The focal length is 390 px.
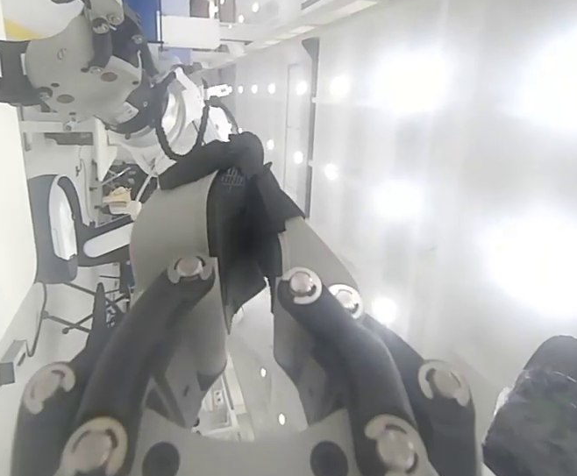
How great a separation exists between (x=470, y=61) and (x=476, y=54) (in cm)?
9.2

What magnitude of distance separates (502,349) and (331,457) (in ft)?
16.414

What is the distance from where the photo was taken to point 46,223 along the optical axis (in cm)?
223.8

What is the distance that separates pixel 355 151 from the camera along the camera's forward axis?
5.852 m

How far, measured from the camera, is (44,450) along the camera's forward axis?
0.215ft

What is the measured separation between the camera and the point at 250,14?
6508 millimetres

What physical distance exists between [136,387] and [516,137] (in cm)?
475.0

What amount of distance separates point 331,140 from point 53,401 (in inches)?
254.84

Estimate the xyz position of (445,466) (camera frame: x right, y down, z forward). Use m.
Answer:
(0.025, 0.036, 0.071)

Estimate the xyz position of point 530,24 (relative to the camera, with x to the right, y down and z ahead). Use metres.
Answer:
(2.389, -2.158, 3.840)

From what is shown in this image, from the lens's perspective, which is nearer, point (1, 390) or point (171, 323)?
point (171, 323)

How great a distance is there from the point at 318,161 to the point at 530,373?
612.8 centimetres

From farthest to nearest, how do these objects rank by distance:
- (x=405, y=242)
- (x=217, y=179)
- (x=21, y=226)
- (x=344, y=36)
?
(x=344, y=36) → (x=405, y=242) → (x=21, y=226) → (x=217, y=179)

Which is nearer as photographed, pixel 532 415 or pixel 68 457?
pixel 68 457

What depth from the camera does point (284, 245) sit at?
0.107 m

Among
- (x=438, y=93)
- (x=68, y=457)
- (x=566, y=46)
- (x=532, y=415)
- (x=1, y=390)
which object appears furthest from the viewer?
(x=438, y=93)

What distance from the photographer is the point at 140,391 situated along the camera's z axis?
7.2 centimetres

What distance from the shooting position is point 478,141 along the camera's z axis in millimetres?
4385

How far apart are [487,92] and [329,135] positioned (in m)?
2.534

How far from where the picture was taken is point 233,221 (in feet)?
0.396

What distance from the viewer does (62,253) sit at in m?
2.407

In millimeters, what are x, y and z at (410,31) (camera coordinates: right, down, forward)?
(1577, -2734, 4914)

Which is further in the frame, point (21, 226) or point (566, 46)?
point (566, 46)
